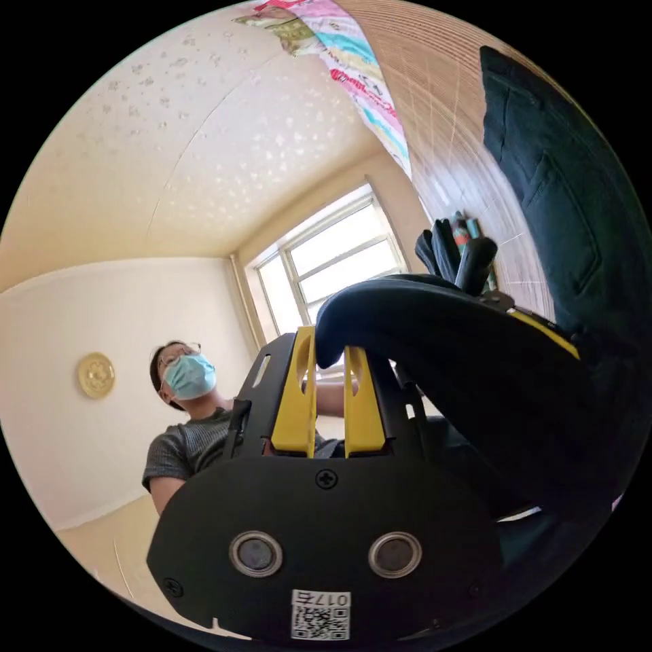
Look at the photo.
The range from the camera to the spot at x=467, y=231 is 21.1 inches.
